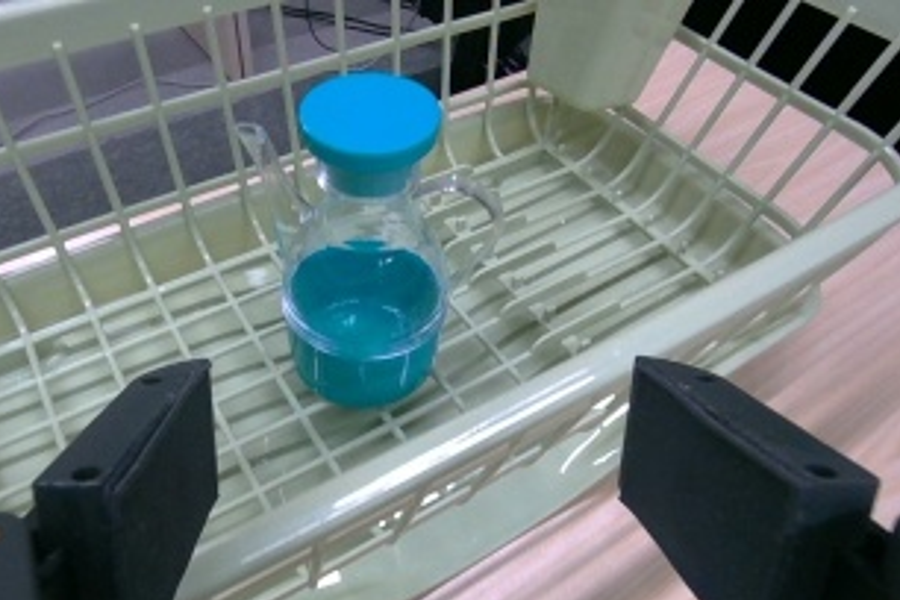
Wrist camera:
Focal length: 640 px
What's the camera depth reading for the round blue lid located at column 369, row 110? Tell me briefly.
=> Its depth is about 19.0 centimeters.
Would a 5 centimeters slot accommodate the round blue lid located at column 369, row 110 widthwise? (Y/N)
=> Y
